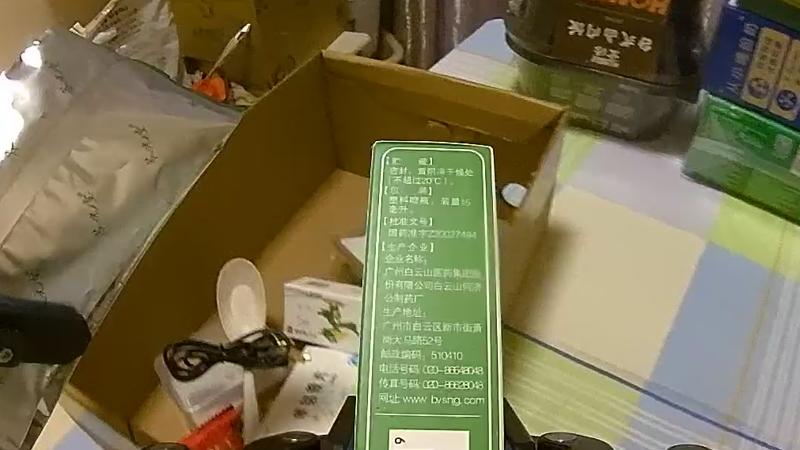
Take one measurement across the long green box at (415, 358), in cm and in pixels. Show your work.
Actual size ≈ 2.7 cm
Endpoints: (359, 358), (501, 360)
Apparent size = sqrt((501 - 359)^2 + (360 - 358)^2) = 142 px
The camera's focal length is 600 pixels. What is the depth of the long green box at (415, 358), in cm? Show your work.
Depth = focal length * actual size / apparent size = 600 * 2.7 / 142 = 11.4 cm
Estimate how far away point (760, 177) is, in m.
0.497
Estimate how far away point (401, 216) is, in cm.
12.3
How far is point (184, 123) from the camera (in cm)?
19.3
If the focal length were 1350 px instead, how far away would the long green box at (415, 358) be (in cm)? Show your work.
Depth = focal length * actual size / apparent size = 1350 * 2.7 / 142 = 25.7 cm
